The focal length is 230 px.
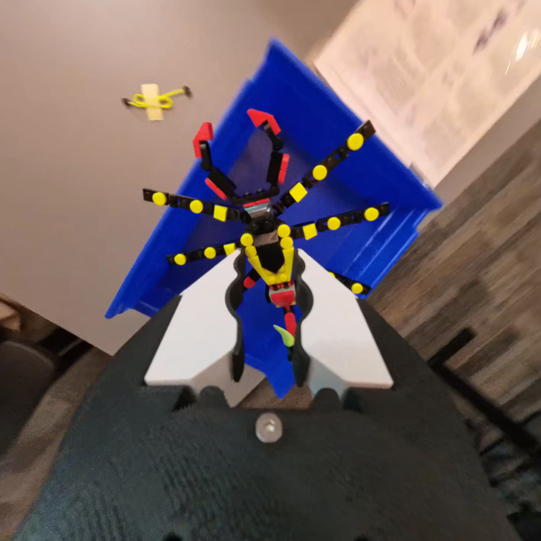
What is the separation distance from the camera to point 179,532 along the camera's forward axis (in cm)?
3.7

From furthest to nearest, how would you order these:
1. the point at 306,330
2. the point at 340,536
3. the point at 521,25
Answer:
the point at 521,25 → the point at 306,330 → the point at 340,536

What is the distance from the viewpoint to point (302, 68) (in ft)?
0.582

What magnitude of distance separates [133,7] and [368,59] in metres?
0.259

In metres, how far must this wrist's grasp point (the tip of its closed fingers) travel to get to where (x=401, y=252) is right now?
0.159

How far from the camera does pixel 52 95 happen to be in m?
0.243

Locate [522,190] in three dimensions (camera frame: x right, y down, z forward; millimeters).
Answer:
(1230, -389, 1109)

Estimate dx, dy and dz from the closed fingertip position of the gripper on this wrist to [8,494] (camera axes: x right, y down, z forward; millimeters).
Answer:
(-1515, 1306, 1159)

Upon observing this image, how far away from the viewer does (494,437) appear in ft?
5.346

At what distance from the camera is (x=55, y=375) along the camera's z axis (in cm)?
28.7

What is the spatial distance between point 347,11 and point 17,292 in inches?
20.80

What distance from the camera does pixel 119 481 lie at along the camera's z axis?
1.66 inches

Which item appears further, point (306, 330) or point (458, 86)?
point (458, 86)

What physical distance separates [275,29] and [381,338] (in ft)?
1.111

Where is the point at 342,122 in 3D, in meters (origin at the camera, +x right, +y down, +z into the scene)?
(0.065, -0.133, 0.204)

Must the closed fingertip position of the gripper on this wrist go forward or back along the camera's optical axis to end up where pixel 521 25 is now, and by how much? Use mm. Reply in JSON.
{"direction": "forward", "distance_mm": 123}

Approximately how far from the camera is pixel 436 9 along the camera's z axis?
10.29 inches

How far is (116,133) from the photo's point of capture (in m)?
0.261

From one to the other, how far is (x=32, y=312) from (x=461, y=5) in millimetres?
740

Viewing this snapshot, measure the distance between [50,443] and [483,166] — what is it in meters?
2.094

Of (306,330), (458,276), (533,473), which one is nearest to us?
(306,330)

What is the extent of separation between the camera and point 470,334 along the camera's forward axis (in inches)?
51.10

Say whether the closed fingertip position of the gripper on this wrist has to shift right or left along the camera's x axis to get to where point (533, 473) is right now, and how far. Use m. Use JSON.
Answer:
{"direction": "right", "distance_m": 2.085}

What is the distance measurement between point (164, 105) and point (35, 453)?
1960mm

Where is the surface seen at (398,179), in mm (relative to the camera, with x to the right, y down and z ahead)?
(127, -91, 225)

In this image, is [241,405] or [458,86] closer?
[458,86]

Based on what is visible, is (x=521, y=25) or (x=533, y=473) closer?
(x=521, y=25)
